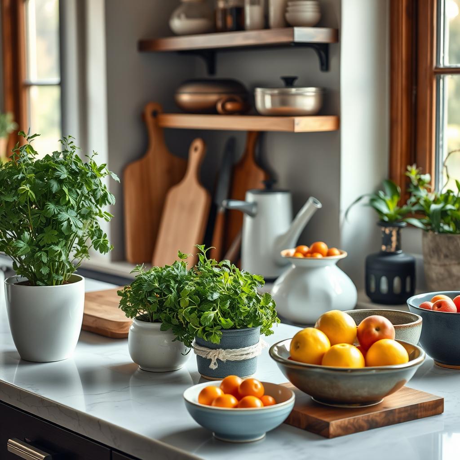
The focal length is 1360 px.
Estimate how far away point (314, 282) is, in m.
3.12
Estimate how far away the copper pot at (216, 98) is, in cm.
392.5
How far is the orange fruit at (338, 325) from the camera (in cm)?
225.6
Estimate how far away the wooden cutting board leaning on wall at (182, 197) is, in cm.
416.6
